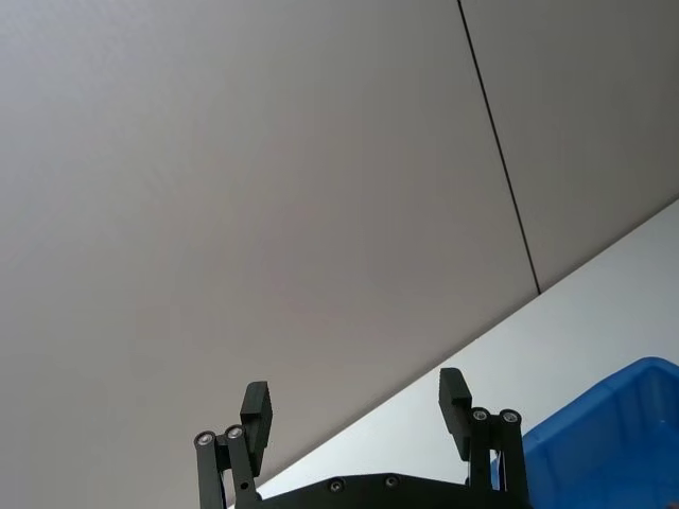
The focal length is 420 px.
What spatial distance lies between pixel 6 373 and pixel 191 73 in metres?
0.307

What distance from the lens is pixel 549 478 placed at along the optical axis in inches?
12.50

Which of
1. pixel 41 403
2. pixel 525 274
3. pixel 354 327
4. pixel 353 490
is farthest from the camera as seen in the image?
pixel 525 274

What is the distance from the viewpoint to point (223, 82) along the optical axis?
38.0 centimetres

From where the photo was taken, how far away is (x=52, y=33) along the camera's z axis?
326 millimetres

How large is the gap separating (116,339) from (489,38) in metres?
0.507

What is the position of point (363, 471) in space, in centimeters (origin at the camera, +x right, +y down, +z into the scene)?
(2.3, 23.3, 43.3)

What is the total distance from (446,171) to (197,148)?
0.274m

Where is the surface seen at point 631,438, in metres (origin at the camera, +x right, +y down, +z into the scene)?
(0.244, 0.160, 0.347)

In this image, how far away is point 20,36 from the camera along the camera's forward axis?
1.050 feet

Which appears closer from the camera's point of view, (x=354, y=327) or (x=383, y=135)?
(x=383, y=135)

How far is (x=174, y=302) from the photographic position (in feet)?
1.316

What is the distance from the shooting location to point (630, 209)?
61.9 cm

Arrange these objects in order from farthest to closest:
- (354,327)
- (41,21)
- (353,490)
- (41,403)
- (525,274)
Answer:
(525,274) → (354,327) → (41,403) → (41,21) → (353,490)

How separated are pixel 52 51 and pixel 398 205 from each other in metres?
0.344

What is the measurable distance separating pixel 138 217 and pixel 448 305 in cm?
36.6

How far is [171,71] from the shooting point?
362mm

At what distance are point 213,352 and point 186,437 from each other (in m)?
0.095

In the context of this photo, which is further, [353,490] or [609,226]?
[609,226]

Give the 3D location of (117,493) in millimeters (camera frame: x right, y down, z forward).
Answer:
(-224, 245, 414)

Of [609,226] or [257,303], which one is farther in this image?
[609,226]

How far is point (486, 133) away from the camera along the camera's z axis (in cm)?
49.7

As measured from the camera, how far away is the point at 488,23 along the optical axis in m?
0.469
